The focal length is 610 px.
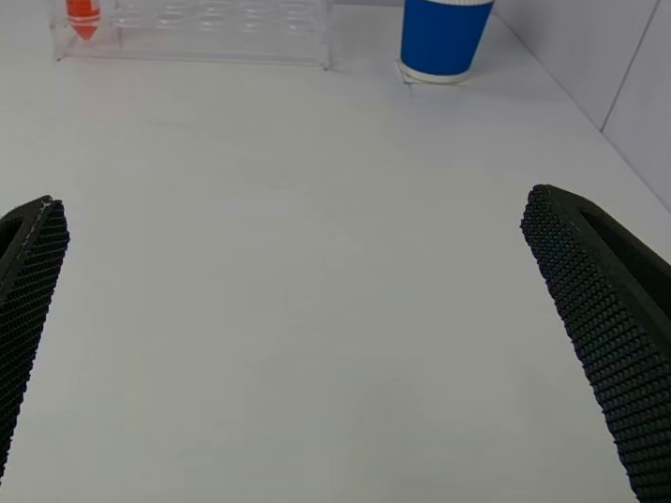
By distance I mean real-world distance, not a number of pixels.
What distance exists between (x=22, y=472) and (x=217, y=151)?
0.797 feet

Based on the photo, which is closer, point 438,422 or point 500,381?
point 438,422

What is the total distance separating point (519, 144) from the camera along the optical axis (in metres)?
0.46

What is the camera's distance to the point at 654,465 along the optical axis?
9.1 cm

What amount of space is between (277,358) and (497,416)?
95mm

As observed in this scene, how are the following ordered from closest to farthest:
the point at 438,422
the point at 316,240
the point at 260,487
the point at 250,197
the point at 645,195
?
the point at 260,487 → the point at 438,422 → the point at 316,240 → the point at 250,197 → the point at 645,195

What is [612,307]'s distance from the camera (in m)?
0.10

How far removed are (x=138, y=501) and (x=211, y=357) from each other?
72mm

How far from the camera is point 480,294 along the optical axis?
32.5 centimetres

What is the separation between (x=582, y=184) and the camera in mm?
422

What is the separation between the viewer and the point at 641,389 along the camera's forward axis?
0.305ft

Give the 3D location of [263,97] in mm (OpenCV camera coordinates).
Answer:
(-57, -120, 470)

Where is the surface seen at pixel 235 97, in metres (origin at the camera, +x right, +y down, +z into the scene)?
(-0.079, -0.119, 0.465)

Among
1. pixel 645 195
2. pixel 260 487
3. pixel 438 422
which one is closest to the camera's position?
pixel 260 487

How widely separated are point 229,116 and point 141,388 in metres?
0.25

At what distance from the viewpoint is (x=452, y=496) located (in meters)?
0.23

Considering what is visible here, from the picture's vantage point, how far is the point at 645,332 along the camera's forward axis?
0.301 ft

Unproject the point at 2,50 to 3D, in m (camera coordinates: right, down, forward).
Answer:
(-0.291, -0.176, 0.492)

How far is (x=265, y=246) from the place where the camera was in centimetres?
33.2

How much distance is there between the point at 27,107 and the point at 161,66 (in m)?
0.12

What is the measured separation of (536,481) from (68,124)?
1.175 ft

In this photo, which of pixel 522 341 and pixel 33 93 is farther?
pixel 33 93

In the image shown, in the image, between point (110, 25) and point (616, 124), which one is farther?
point (110, 25)
